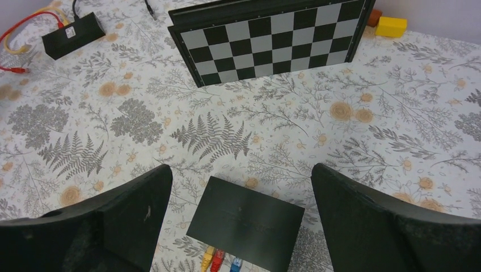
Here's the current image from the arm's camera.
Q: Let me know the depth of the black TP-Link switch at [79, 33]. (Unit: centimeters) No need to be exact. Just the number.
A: 59
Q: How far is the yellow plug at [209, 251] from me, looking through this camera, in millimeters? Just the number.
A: 371
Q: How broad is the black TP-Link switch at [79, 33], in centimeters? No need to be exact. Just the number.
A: 7
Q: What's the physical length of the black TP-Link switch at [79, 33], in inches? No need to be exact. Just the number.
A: 6
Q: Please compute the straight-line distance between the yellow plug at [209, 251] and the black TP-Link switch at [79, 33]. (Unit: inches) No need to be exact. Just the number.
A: 24
